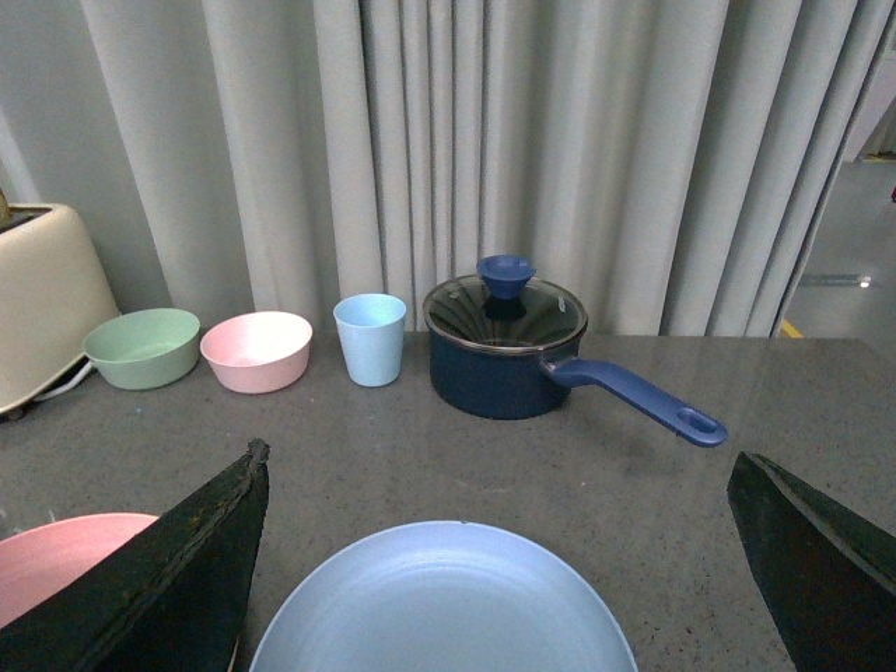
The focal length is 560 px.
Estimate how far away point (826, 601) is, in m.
0.077
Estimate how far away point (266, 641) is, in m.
0.328
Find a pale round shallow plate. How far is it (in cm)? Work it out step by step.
Location: (440, 595)
Edge pixels: (290, 596), (598, 596)
Size in the image = 598 - 290 = 308 px
Real size ≈ 19.7 cm
Distance from the camera = focal length × real size / size in the image = 560 × 19.7 / 308 = 35.8 cm
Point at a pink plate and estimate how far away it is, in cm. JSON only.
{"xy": [42, 559], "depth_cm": 37.5}
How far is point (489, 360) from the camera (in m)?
0.523
